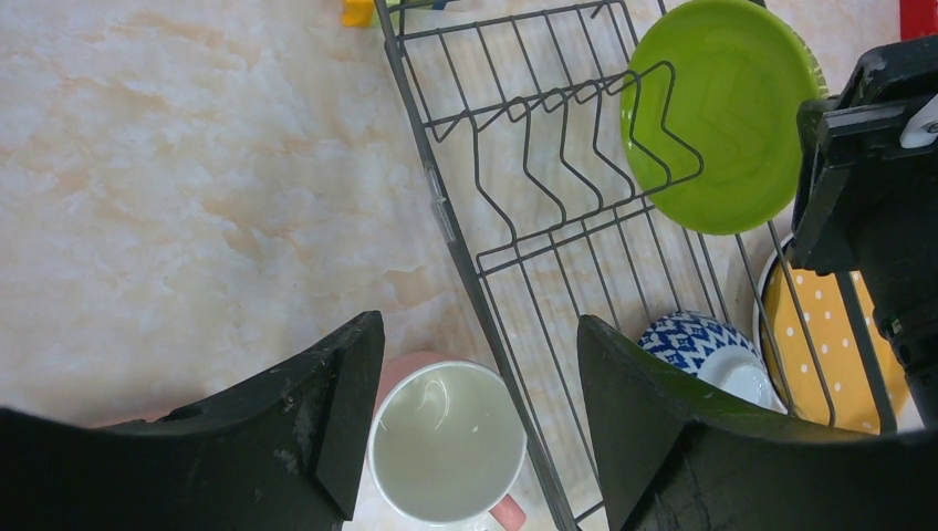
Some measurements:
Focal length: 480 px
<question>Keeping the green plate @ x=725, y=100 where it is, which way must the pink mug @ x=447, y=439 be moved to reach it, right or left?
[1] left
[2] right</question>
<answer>2</answer>
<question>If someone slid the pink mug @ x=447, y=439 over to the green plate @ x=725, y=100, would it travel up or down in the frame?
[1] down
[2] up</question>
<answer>2</answer>
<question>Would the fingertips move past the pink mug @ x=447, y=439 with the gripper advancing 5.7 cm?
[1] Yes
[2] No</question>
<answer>1</answer>
